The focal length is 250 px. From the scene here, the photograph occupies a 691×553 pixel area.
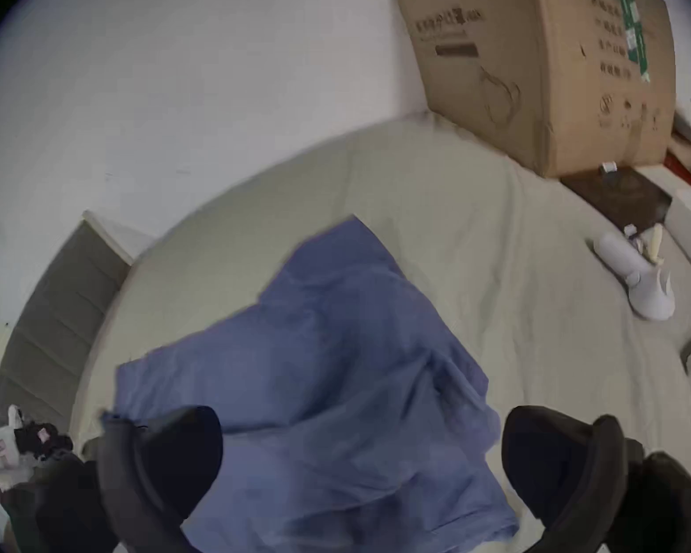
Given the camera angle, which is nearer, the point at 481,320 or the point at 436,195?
the point at 481,320

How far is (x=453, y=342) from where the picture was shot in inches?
8.15

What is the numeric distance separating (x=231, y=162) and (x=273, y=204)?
1.422ft

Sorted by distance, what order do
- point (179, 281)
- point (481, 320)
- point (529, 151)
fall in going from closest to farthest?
point (481, 320), point (529, 151), point (179, 281)

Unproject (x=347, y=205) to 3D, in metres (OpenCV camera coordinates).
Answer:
(0.002, -0.126, 0.437)

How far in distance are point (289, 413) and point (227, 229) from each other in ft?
1.670

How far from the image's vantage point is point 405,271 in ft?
0.961

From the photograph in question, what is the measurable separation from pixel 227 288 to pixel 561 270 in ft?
1.630

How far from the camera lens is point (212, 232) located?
2.050 feet

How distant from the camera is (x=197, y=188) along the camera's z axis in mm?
857

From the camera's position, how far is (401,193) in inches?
15.96

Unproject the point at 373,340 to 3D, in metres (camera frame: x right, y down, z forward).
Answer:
(0.027, 0.062, 0.237)

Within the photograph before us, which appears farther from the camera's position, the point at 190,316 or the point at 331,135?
the point at 331,135

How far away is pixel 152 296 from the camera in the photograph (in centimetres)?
56.1

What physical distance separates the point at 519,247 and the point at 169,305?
2.134 feet

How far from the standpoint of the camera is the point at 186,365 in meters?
0.329

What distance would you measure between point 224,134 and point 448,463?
3.323ft

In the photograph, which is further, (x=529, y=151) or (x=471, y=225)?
(x=529, y=151)

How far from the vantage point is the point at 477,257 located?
0.269m

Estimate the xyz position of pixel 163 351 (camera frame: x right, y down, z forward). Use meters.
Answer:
(-0.342, 0.133, 0.375)

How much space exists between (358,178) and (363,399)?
0.428 meters

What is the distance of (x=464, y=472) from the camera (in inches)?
5.42

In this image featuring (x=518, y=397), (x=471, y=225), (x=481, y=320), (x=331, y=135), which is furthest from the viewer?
(x=331, y=135)
